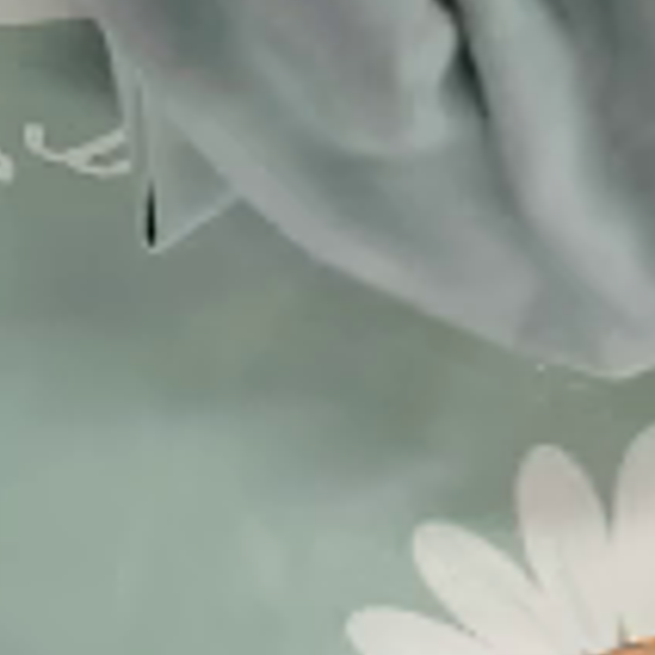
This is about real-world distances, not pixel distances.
Distance from the spot at (268, 219) to the spot at (478, 596)?
Answer:
Roughly 85 mm.
Under 580 mm from the camera, the spot at (169, 404)?
Answer:
Yep.
Depth to the spot at (478, 596), please.
Answer:
Roughly 271 mm from the viewpoint.
distance camera the spot at (577, 651)
Answer:
It's about 278 mm away.
Estimate, in the real 3D scene, the distance from the spot at (577, 651) to the spot at (58, 392).
Answer:
Looks like 113 mm.
depth of the spot at (58, 392)
Answer:
That's 245 mm.
From the camera's point of view, is the spot at (83, 355) more than 500 mm away?
Answer:
Nope.
How far into the scene is the spot at (268, 219), counting from the camera?
Answer:
It's about 239 mm away.
